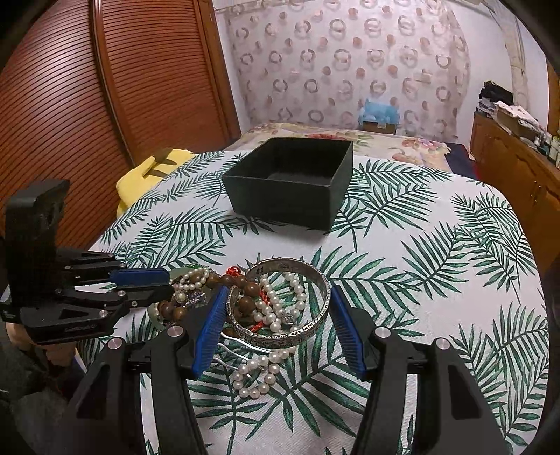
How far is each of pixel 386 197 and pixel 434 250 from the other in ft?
0.323

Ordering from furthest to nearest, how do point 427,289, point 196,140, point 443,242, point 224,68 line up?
point 224,68, point 196,140, point 443,242, point 427,289

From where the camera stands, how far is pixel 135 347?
0.214ft

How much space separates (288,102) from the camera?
1877 mm

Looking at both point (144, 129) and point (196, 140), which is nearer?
point (144, 129)

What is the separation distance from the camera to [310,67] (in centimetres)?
153.9

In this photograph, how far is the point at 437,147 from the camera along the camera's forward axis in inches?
37.84

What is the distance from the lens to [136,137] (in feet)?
2.453

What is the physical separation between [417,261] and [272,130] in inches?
54.93

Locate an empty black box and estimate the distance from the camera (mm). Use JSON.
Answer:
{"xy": [280, 200], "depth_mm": 222}

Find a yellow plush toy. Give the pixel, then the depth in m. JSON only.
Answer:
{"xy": [147, 175], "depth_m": 0.651}

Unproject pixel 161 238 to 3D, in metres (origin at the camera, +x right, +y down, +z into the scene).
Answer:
(-0.165, 0.003, 0.271)

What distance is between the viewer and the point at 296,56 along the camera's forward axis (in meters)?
1.498

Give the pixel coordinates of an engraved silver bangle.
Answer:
(308,329)

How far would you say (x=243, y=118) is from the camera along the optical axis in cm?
216.0

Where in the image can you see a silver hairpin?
[238, 341]

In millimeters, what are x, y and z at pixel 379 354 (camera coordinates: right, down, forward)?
(38, 44, 66)

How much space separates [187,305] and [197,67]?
136.4 centimetres

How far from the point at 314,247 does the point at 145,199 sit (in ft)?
1.173

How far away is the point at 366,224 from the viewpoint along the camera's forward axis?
0.734 feet

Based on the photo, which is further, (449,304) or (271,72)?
(271,72)
